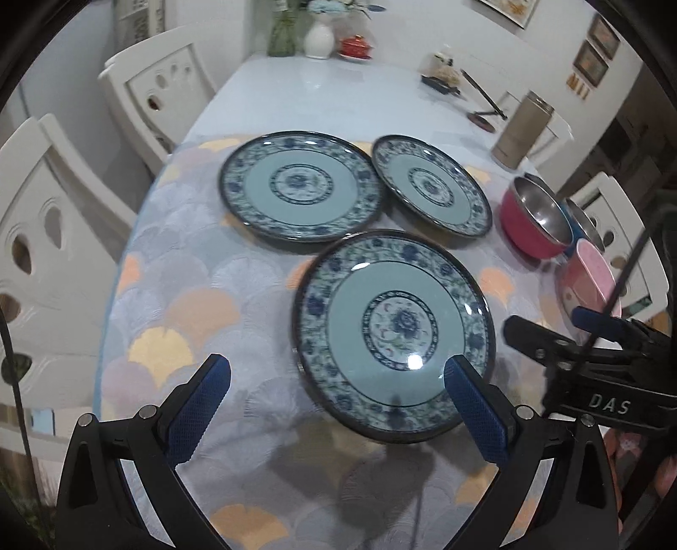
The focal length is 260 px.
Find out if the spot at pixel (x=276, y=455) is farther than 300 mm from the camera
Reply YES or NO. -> NO.
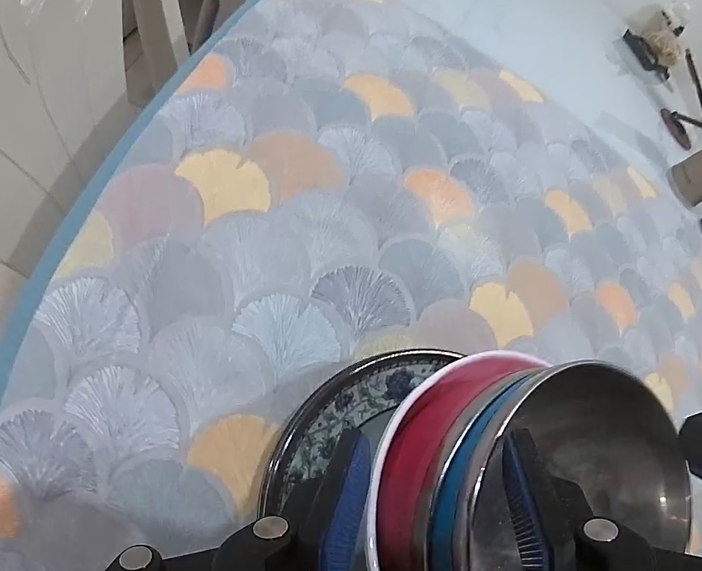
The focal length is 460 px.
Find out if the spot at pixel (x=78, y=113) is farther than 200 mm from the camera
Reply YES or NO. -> YES.
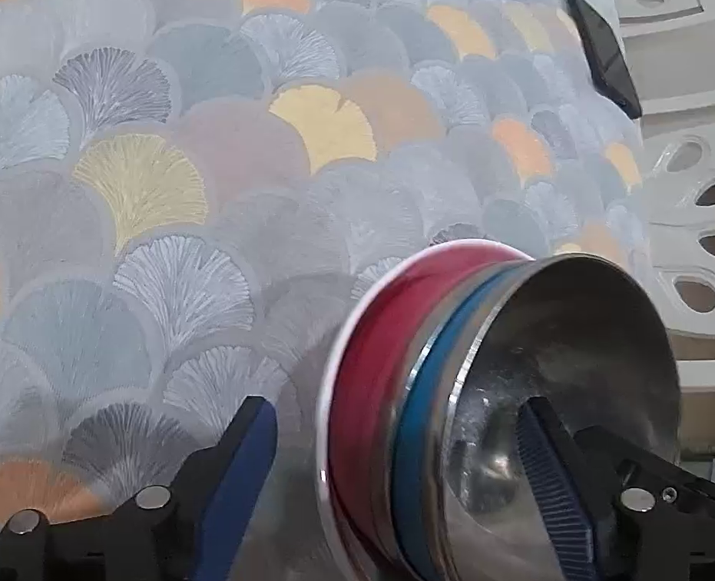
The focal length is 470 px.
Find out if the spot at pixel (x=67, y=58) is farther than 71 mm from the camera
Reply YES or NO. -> YES.
